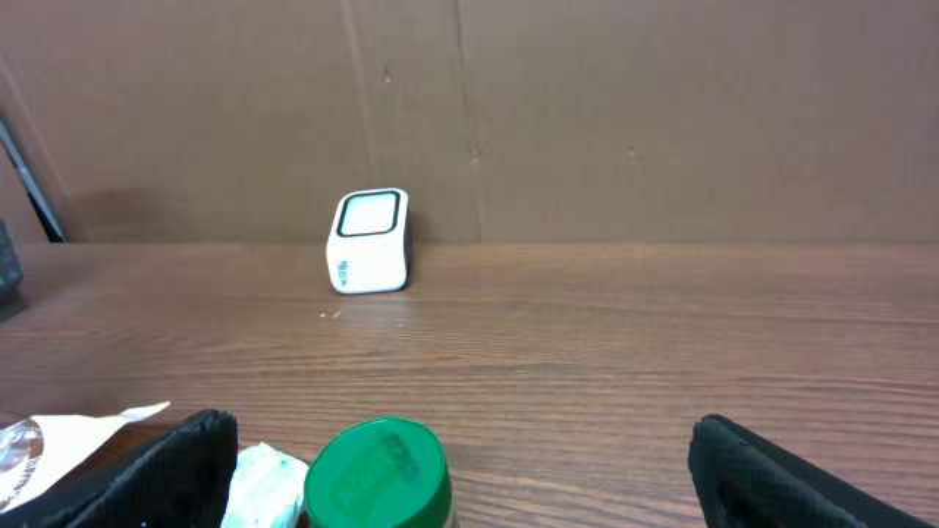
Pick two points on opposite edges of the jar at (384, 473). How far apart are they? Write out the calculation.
True size ≈ 6.6 cm
Endpoints: (307, 473), (448, 473)
Apparent size = 448 − 307 = 141 px
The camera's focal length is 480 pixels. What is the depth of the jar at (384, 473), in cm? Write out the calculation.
Depth = focal length × true size / apparent size = 480 × 6.6 / 141 = 22.5 cm
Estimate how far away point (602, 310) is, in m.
0.468
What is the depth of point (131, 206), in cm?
81.8
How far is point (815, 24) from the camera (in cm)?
46.0
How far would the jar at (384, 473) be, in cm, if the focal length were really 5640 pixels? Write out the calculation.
Depth = focal length × true size / apparent size = 5640 × 6.6 / 141 = 264.0 cm
